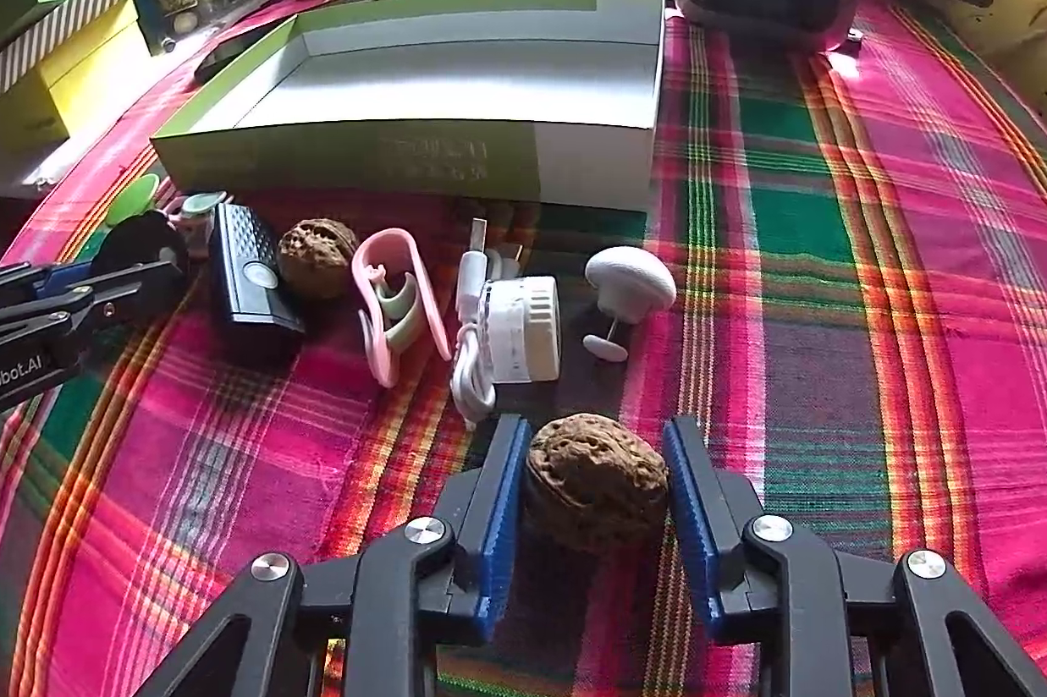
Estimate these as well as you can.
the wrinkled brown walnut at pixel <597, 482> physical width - 2.9 cm
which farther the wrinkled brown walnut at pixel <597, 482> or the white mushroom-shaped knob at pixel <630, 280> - the white mushroom-shaped knob
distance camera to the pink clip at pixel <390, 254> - 15.2 cm
